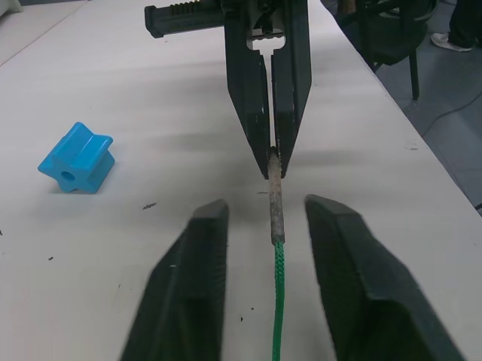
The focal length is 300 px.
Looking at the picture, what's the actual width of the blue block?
3.9 cm.

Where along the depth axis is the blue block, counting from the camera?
16.0 cm.

